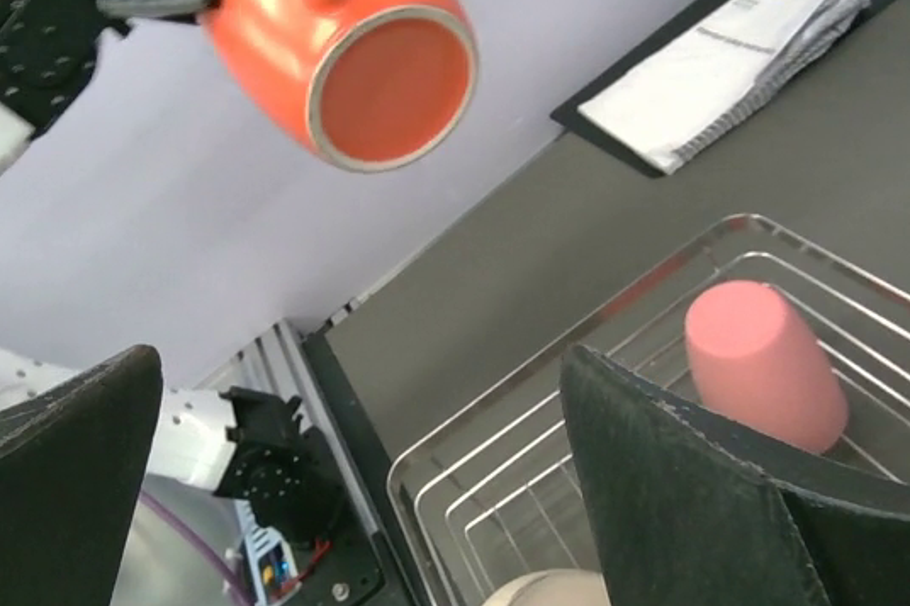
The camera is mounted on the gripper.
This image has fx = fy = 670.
After the wrist spins the camera half a turn around its viewing axis, where would the mug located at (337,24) be relative to the pink cup: right or left? right
Reading the picture like a line of English text, which of the mug or the pink cup would you reach first? the mug
A helper must lay a rope straight from the camera to one object. Which requires the longest rope, the mug or the pink cup? the pink cup
With only the camera's flash as light, would the pink cup receive less flash light than the mug? yes
